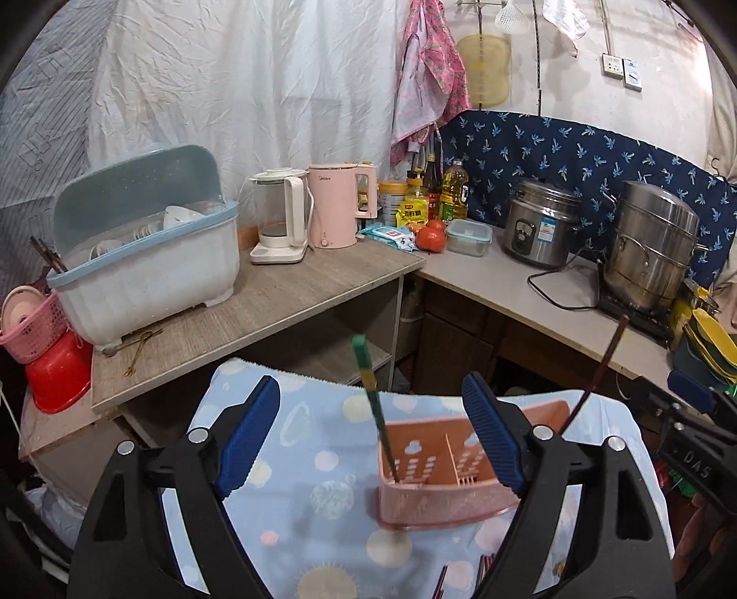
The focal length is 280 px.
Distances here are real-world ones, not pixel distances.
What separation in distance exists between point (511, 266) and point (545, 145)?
53.6 centimetres

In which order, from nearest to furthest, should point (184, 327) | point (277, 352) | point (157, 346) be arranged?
point (157, 346) → point (184, 327) → point (277, 352)

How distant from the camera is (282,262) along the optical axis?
26.72 inches

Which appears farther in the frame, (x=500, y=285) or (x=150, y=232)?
(x=500, y=285)

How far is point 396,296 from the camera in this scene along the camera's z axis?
807 mm

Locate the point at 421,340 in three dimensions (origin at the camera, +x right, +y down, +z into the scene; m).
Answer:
(0.188, 0.148, 1.000)

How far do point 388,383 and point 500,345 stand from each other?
431mm

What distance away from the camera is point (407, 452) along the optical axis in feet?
0.79

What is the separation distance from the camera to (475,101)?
39.40 inches

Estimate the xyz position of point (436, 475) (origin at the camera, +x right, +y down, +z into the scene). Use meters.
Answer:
(0.070, 0.181, 0.244)

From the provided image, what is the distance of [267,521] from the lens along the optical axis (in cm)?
23.3

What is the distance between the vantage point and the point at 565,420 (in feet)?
0.69

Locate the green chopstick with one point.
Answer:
[374, 401]

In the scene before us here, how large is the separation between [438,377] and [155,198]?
1.05 meters

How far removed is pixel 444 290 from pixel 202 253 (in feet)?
2.21

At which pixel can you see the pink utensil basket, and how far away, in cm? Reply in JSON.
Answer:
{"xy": [442, 500], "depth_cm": 18.5}

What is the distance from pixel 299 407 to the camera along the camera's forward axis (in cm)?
37.5

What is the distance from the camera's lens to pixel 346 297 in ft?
1.89

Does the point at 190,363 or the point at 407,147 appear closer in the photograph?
the point at 190,363
